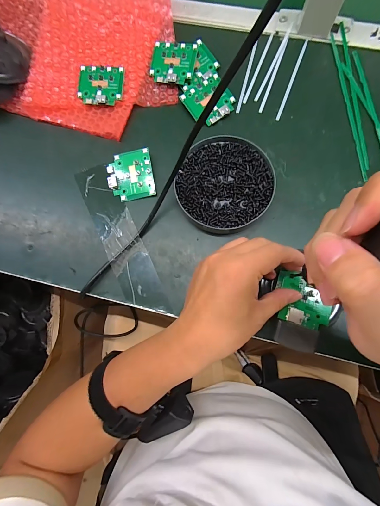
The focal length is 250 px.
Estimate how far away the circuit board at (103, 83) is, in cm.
32.9
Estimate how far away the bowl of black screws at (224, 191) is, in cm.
29.6
